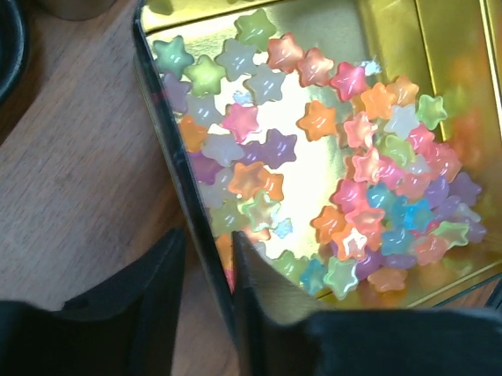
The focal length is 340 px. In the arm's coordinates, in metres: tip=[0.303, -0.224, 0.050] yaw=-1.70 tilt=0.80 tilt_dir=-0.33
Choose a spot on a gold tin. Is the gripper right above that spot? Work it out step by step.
Gold tin: pixel (428, 21)
Spot straight below the gripper: (207, 236)
Offset right in the picture ~ 0.134 m
Offset up in the picture ~ 0.114 m
Picture right, in the arm's axes = (cos(yaw), sin(yaw)) = (cos(-1.70), sin(-1.70)) = (-0.129, -0.992)
Picture up, in the arm's axes = (-sin(yaw), cos(yaw)) = (0.992, -0.129)
Move = offset right * picture right + offset up * picture up = 0.134 * (-0.129, -0.992) + 0.114 * (0.992, -0.129) = (0.096, -0.148) m
New position = tip + move = (0.303, -0.224) + (0.096, -0.148) = (0.399, -0.372) m
Length of the move = sqrt(0.096**2 + (-0.148)**2) = 0.176 m
Lined up (within 0.02 m)? 0.176 >= 0.02, so no
